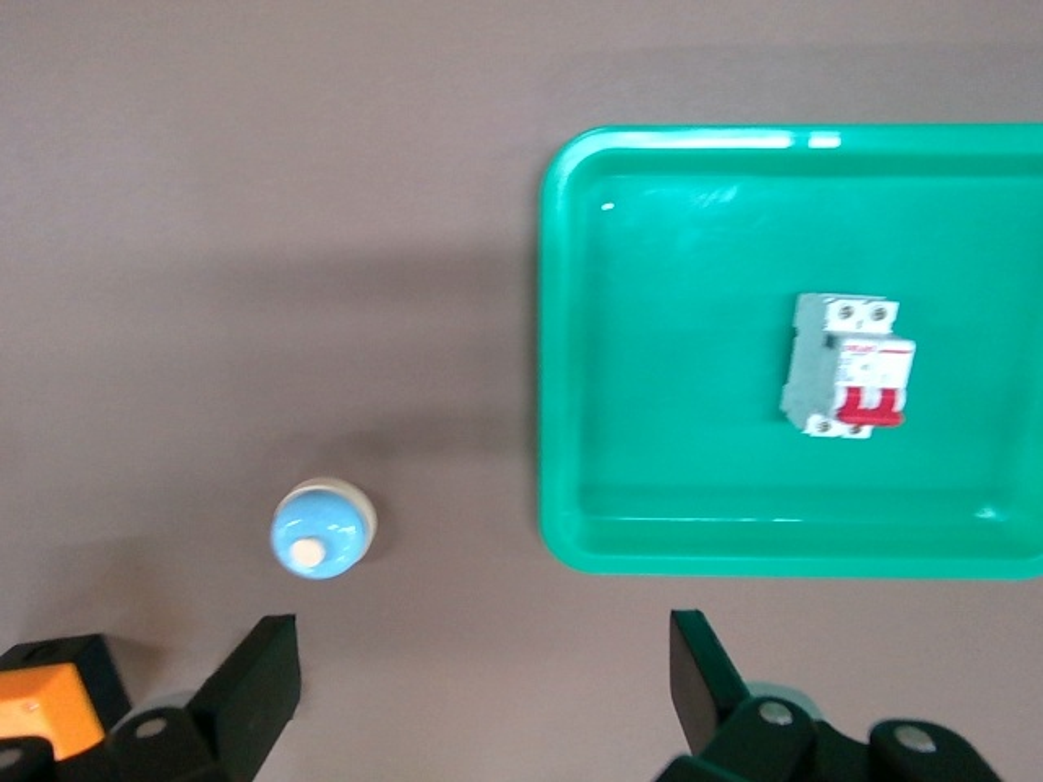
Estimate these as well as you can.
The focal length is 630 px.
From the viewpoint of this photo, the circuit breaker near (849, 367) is 319 millimeters away.
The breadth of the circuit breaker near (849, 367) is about 64 millimeters.
